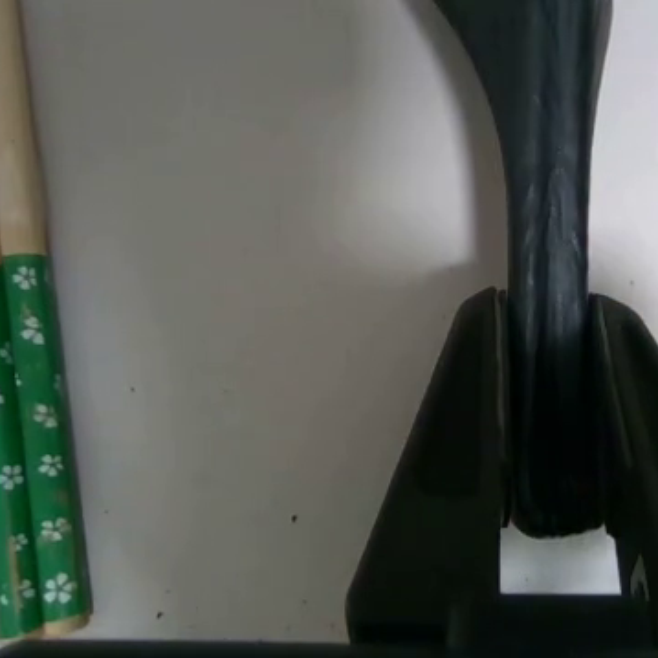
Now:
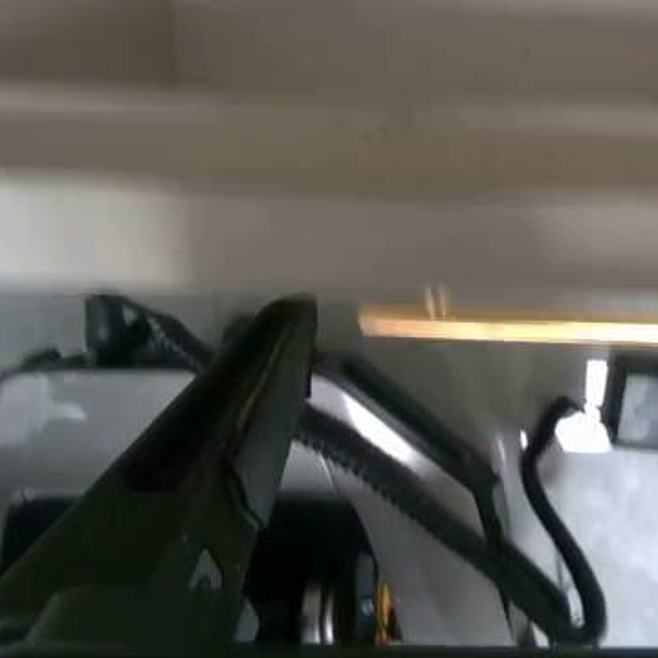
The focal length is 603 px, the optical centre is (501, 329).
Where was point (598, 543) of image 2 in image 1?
out of view
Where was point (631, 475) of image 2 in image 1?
out of view
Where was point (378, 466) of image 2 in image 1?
out of view
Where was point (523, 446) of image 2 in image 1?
out of view
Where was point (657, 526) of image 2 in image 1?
out of view
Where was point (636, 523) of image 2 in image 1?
out of view
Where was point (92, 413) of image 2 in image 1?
out of view
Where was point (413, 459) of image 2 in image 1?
out of view
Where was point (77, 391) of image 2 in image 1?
out of view
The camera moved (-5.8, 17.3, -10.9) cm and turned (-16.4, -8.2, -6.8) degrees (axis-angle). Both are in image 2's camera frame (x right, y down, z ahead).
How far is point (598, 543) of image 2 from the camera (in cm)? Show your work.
In image 1: out of view, so can't triangulate
Depth by eye ~ 71.8 cm
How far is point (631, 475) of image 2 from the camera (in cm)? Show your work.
In image 1: out of view, so can't triangulate
Depth by eye ~ 68.8 cm
